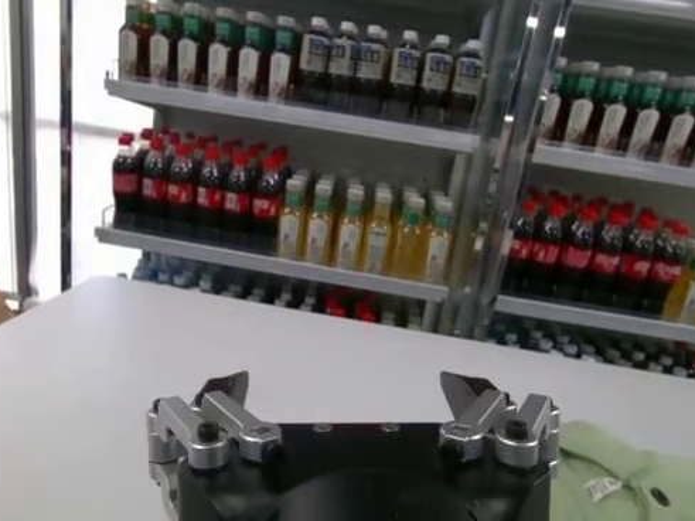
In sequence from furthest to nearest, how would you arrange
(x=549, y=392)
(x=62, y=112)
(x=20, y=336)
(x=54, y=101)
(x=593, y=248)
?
(x=54, y=101) → (x=593, y=248) → (x=62, y=112) → (x=549, y=392) → (x=20, y=336)

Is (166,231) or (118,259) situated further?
(118,259)

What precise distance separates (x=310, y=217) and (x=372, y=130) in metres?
0.246

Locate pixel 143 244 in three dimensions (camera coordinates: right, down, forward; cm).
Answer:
(-50.6, -4.0, 112.6)

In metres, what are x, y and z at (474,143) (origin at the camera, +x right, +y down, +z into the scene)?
(0.283, -0.261, 1.068)

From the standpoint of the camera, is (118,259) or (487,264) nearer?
(487,264)

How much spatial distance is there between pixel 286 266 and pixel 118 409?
737mm

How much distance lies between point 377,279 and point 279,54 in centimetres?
56.5

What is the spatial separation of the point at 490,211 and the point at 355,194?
1.010 ft

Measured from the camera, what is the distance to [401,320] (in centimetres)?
132.0

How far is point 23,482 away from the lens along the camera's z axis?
0.306 m

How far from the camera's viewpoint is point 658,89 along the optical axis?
1081 millimetres

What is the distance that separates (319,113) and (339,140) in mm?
339

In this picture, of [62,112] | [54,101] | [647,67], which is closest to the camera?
[62,112]

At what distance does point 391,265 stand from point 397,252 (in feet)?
0.119

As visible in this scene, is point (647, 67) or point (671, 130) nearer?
point (671, 130)

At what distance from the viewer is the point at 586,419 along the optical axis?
1.676 feet

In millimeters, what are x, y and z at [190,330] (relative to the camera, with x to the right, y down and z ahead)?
(-191, 85, 554)

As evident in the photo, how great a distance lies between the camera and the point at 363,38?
107.4 cm

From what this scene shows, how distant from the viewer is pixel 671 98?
1088 millimetres

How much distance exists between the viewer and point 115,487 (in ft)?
1.044

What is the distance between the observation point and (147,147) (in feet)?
3.727

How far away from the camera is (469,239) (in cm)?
106.8
